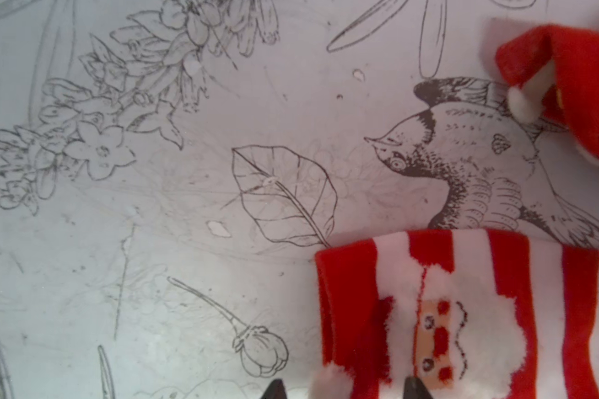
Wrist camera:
Seen through the front of a slide of this image, which side holds the Santa-faced snowflake sock at pixel (553, 340), right or left?

Right.

Starting at the middle of the photo, does the path to the Santa-faced snowflake sock at pixel (553, 340) head away from or towards the right border?

Towards.

